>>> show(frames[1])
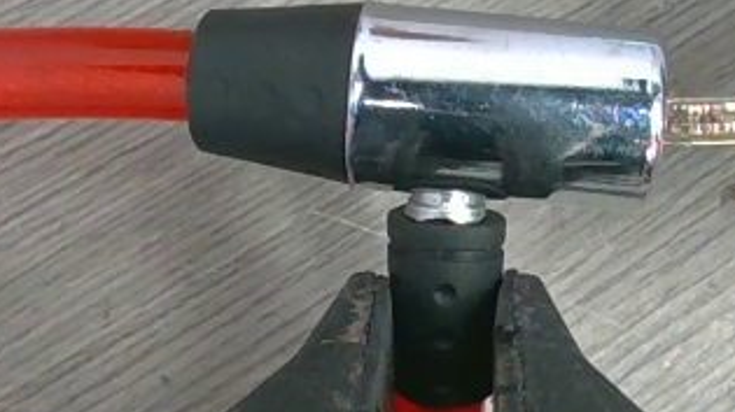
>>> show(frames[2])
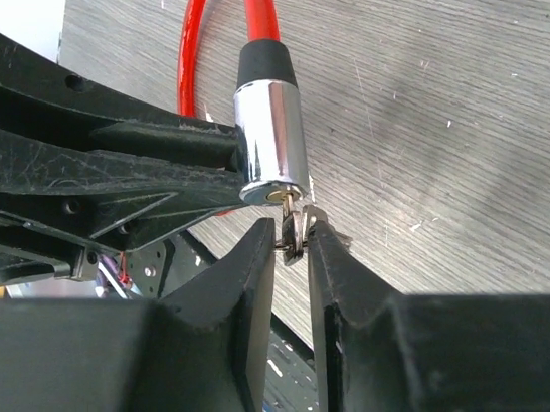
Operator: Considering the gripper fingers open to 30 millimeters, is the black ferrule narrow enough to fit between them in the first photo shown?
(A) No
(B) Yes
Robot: B
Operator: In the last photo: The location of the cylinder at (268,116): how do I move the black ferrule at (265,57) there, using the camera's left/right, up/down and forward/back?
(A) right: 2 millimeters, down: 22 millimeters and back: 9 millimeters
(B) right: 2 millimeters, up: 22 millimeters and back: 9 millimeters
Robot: A
